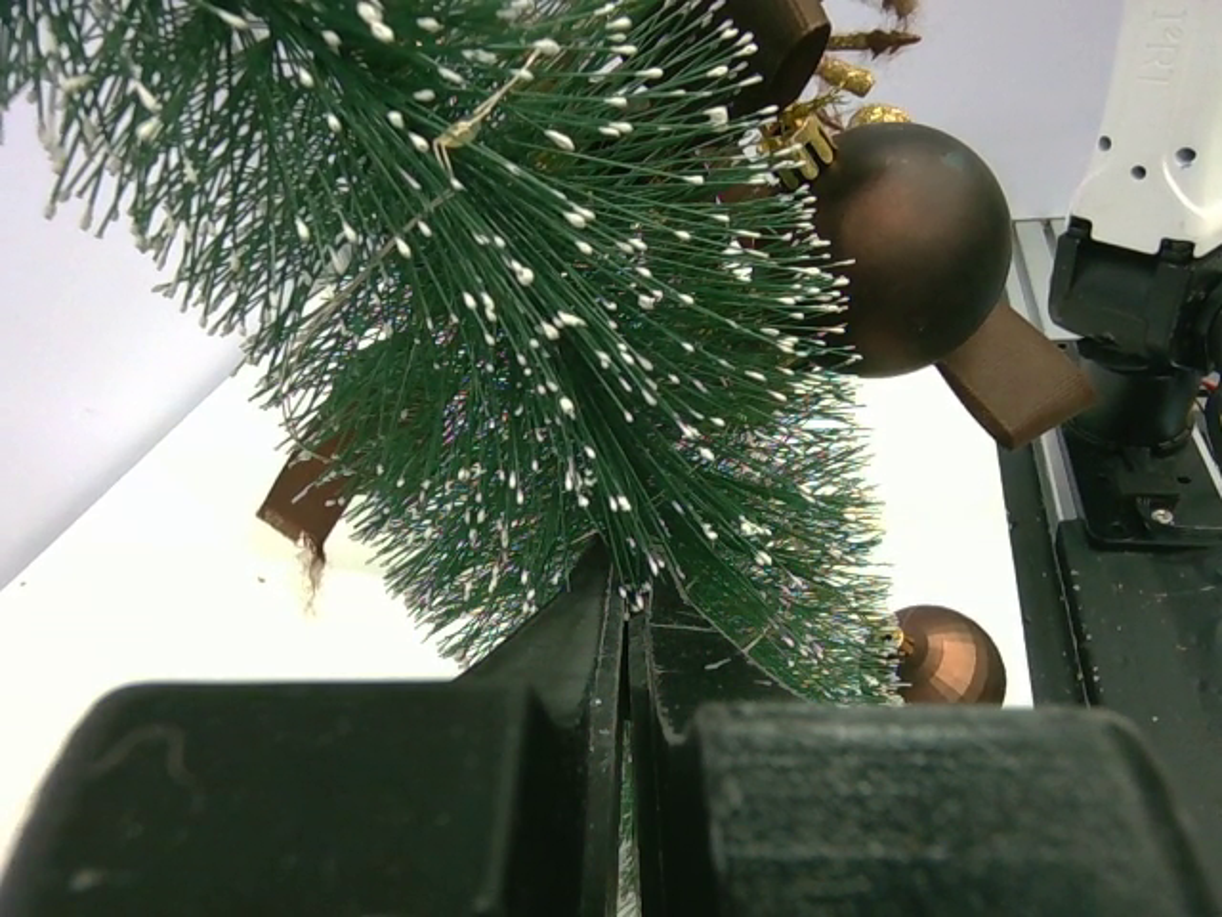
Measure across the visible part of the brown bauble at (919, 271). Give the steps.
Physical size ~ 4.6 cm
Edges: (899, 124), (932, 362)
Size in pixels = sqrt((932 - 899)**2 + (362 - 124)**2) = 240 px
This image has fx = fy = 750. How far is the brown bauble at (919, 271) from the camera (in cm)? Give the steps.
Depth = focal length * physical size / size in pixels = 750 * 4.6 / 240 = 14.4 cm
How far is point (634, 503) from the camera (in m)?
0.114
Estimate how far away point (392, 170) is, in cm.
9.4
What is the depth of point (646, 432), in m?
0.112
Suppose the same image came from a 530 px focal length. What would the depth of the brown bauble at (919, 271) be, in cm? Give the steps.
Depth = focal length * physical size / size in pixels = 530 * 4.6 / 240 = 10.2 cm
